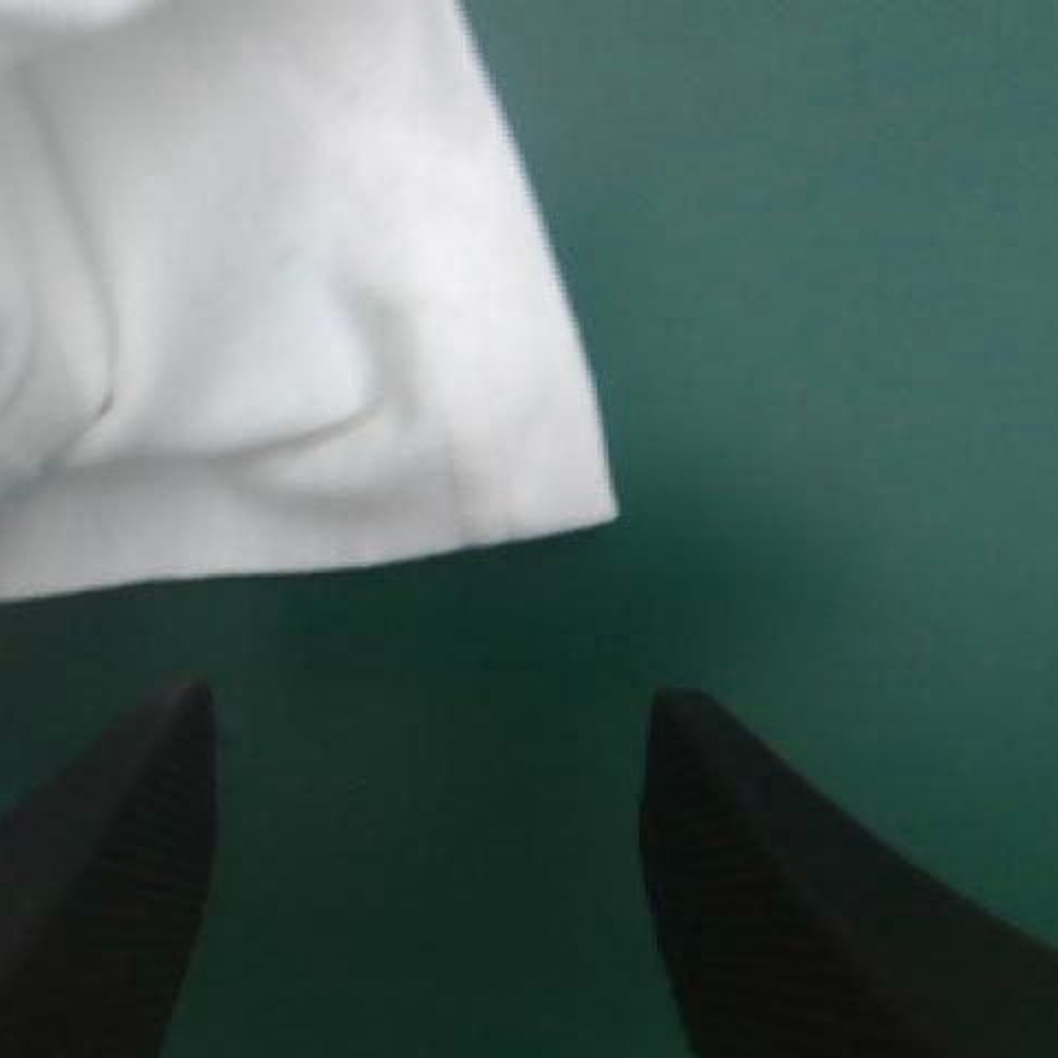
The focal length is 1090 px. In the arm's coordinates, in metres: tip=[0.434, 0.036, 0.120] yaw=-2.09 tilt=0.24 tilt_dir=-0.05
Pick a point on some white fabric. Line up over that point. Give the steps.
White fabric: pixel (230, 208)
Spot straight below the gripper: (452, 656)
Error right in the image ≈ -0.030 m
Error up in the image ≈ 0.063 m
Image right, in the arm's axes = (cos(yaw), sin(yaw)) = (cos(-2.09), sin(-2.09)) = (-0.496, -0.868)
Image up, in the arm's axes = (-sin(yaw), cos(yaw)) = (0.868, -0.496)
Move = error right × image right + error up × image up = -0.030 × (-0.496, -0.868) + 0.063 × (0.868, -0.496) = (0.070, -0.005) m
Goal = tip + move = (0.434, 0.036) + (0.070, -0.005) = (0.504, 0.031) m
Length of the move = √(0.070² + (-0.005)²) = 0.070 m
Lined up already (within 0.02 m)? 0.070 ≥ 0.02, so no
